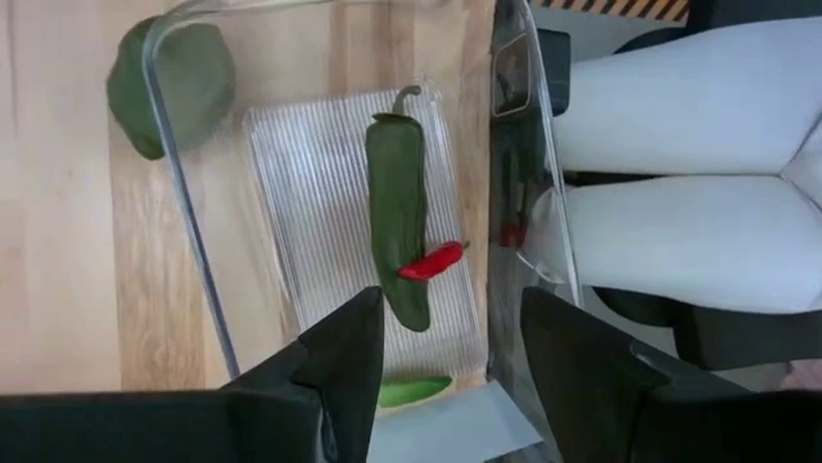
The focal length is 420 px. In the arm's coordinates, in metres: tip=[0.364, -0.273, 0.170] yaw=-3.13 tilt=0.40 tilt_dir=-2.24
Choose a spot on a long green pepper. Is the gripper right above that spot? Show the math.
Long green pepper: at (394, 220)
Spot straight below the gripper: (371, 259)
Error right in the picture ≈ 0.012 m
Error up in the picture ≈ 0.023 m
Picture right, in the arm's axes = (cos(yaw), sin(yaw)) = (cos(-3.13), sin(-3.13)) = (-1.000, -0.012)
Picture up, in the arm's axes = (-sin(yaw), cos(yaw)) = (0.012, -1.000)
Move = error right × picture right + error up × picture up = 0.012 × (-1.000, -0.012) + 0.023 × (0.012, -1.000) = (-0.012, -0.023) m
Target = tip + move = (0.364, -0.273) + (-0.012, -0.023) = (0.352, -0.296) m
Length of the move = √((-0.012)² + (-0.023)²) = 0.026 m
Lined up (within 0.02 m)? 0.026 ≥ 0.02, so no
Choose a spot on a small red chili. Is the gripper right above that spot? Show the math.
Small red chili: at (430, 261)
Spot straight below the gripper: (371, 259)
Error right in the picture ≈ 0.034 m
Error up in the picture ≈ -0.001 m
Picture right, in the arm's axes = (cos(yaw), sin(yaw)) = (cos(-3.13), sin(-3.13)) = (-1.000, -0.012)
Picture up, in the arm's axes = (-sin(yaw), cos(yaw)) = (0.012, -1.000)
Move = error right × picture right + error up × picture up = 0.034 × (-1.000, -0.012) + (-0.001) × (0.012, -1.000) = (-0.034, 0.001) m
Target = tip + move = (0.364, -0.273) + (-0.034, 0.001) = (0.330, -0.272) m
Length of the move = √((-0.034)² + 0.001²) = 0.034 m
Lined up (within 0.02 m)? 0.034 ≥ 0.02, so no
